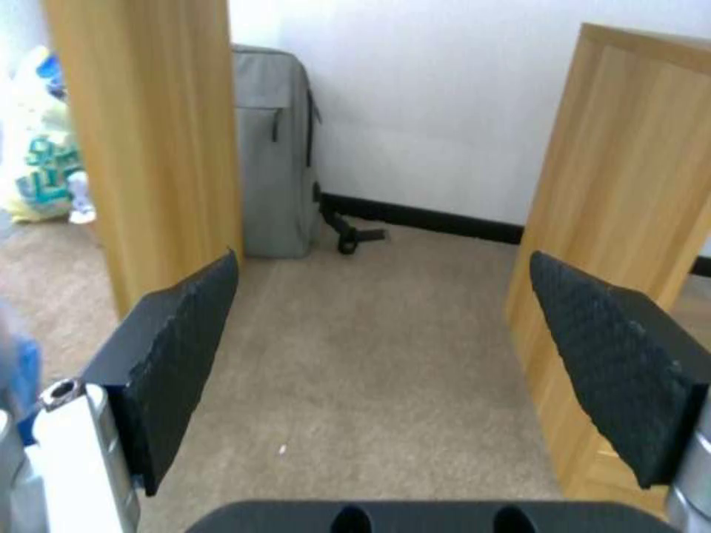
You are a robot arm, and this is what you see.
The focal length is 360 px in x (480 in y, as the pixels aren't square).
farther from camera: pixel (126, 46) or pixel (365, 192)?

Ranking pixel (126, 46) and pixel (365, 192) by depth, the farther comes out as pixel (365, 192).

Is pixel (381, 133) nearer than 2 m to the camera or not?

yes

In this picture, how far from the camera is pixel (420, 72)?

Pixel (420, 72) has a depth from the camera of 0.947 m.

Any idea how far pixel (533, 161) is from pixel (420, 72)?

As the crow flies, pixel (533, 161) to pixel (420, 72) is 0.368 m.

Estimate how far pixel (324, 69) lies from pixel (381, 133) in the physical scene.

Pixel (324, 69) lies at a distance from pixel (381, 133) of about 0.203 m.

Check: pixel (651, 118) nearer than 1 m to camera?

yes

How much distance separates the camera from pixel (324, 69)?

In this image, the depth of pixel (324, 69) is roughly 0.967 m.

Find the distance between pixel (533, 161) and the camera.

From where the picture was taken, pixel (533, 161) is about 0.999 m away.

